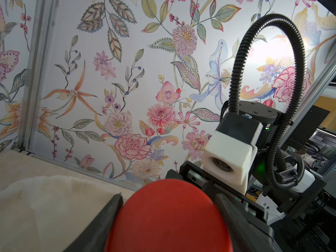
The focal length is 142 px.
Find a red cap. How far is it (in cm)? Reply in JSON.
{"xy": [169, 217], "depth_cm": 7.6}
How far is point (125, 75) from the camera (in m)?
0.550
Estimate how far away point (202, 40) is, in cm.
52.8
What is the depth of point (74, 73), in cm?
53.6
